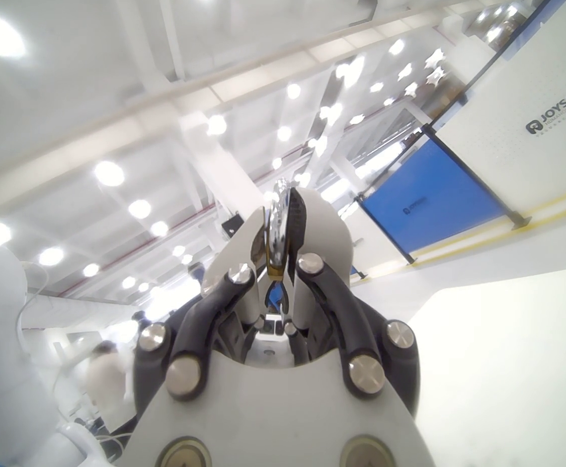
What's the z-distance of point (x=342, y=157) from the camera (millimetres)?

About 5545 millimetres.

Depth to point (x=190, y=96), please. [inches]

About 97.8 inches.

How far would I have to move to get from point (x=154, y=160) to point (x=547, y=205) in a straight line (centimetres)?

About 407.7 centimetres.

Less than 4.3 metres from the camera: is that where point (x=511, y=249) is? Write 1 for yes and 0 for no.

1

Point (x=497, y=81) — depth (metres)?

About 1.464 metres.

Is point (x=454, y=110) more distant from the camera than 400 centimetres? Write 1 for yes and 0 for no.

0

